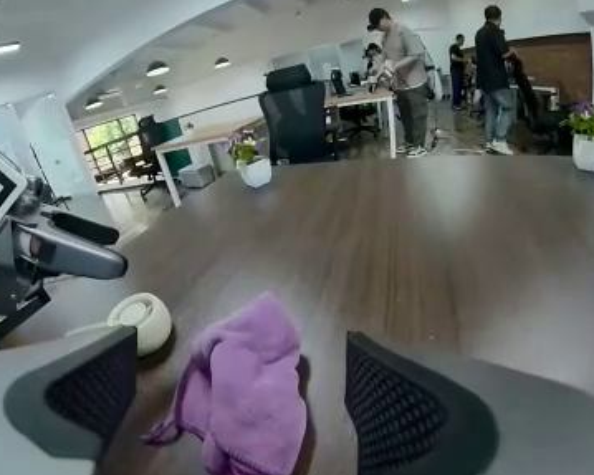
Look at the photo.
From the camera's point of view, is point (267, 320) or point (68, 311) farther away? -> point (68, 311)
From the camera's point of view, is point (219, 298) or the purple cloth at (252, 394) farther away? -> point (219, 298)
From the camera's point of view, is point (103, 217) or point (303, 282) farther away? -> point (103, 217)
